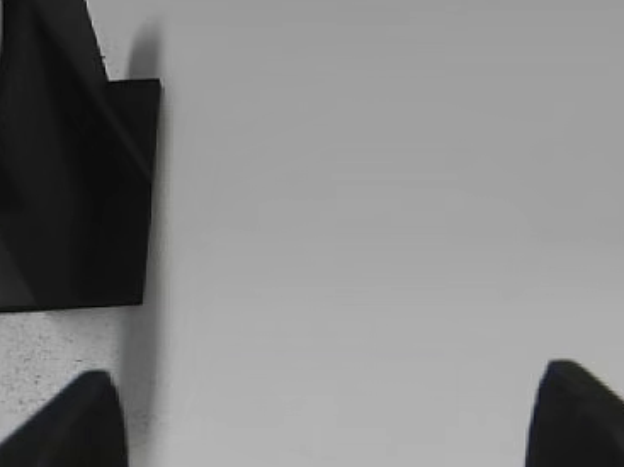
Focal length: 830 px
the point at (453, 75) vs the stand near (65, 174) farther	point at (453, 75)
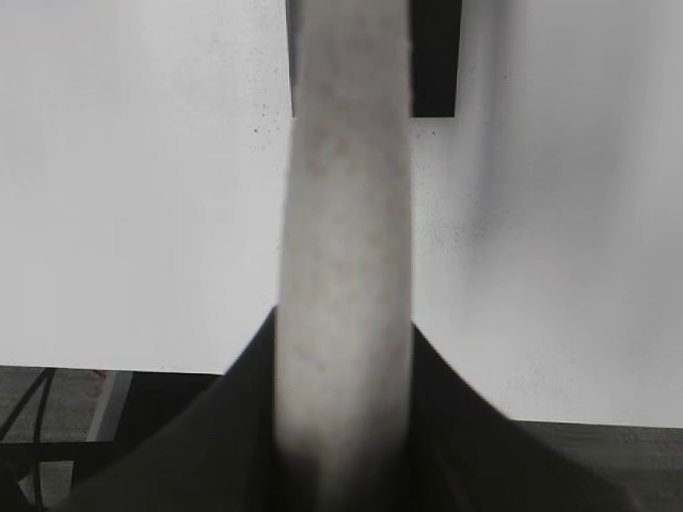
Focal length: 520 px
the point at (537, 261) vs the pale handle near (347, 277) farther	point at (537, 261)
